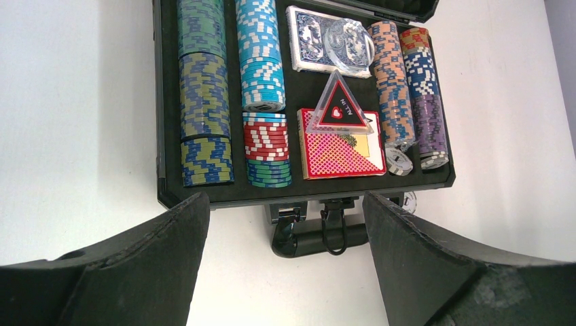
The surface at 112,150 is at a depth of 25.1 centimeters.
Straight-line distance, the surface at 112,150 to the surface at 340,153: 20.4 centimeters.
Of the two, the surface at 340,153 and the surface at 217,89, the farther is the surface at 340,153.
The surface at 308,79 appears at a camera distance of 28.7 centimeters.
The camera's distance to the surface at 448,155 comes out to 34.9 centimeters.
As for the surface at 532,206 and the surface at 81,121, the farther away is the surface at 532,206.
